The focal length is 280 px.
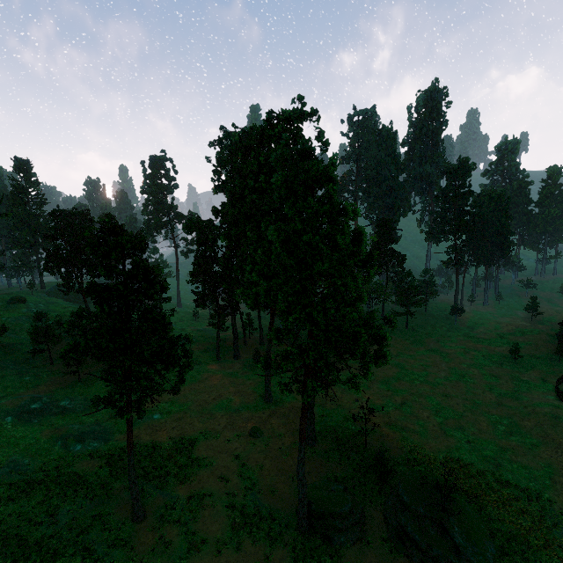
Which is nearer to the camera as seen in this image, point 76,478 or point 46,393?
point 76,478

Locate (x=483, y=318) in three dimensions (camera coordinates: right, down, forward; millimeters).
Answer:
(50427, 9119, 70312)

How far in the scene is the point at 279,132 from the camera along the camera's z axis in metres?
25.7

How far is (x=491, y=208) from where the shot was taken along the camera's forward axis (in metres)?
72.6

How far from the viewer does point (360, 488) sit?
2709 centimetres

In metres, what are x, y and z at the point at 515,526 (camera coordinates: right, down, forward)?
(19.16, 20.10, 23.09)

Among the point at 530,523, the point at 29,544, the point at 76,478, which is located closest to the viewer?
the point at 29,544

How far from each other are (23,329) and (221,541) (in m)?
55.4

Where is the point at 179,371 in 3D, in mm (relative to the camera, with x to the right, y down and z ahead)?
(-8413, 7402, 23109)

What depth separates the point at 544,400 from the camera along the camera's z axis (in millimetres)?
37938

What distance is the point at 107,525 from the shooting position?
74.2ft

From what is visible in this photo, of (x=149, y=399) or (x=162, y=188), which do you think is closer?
(x=149, y=399)

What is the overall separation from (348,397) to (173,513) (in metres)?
26.3

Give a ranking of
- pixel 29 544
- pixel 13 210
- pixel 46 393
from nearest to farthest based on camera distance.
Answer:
pixel 29 544, pixel 46 393, pixel 13 210

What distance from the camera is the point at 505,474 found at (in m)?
28.0

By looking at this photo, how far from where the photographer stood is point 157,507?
24.3m

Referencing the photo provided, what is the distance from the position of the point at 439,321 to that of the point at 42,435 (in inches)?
2945

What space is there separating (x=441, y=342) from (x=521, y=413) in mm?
23770

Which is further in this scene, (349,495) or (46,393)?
(46,393)

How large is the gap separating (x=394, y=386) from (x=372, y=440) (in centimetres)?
1322

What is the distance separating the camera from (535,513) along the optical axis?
24.1 meters

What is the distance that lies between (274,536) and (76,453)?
21511 millimetres

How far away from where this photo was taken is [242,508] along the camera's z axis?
2464 centimetres
